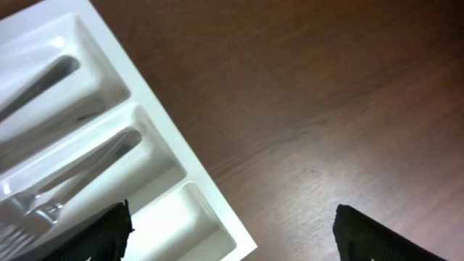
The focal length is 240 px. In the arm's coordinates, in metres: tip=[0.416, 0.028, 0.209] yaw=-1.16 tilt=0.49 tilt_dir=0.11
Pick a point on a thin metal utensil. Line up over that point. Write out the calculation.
Thin metal utensil: at (39, 220)
Going straight down, the gripper lands at: (204, 162)
Offset right in the picture ≈ -0.185 m
Offset up in the picture ≈ -0.062 m
Picture right, in the arm's axes = (cos(yaw), sin(yaw)) = (cos(-1.16), sin(-1.16)) = (0.399, -0.917)
Picture up, in the arm's axes = (-sin(yaw), cos(yaw)) = (0.917, 0.399)
Move = offset right × picture right + offset up × picture up = -0.185 × (0.399, -0.917) + (-0.062) × (0.917, 0.399) = (-0.131, 0.145) m
Goal = tip + move = (0.416, 0.028) + (-0.131, 0.145) = (0.285, 0.173) m
Length of the move = √((-0.131)² + 0.145²) = 0.195 m
Lined up to begin with (within 0.02 m)? 0.195 ≥ 0.02, so no
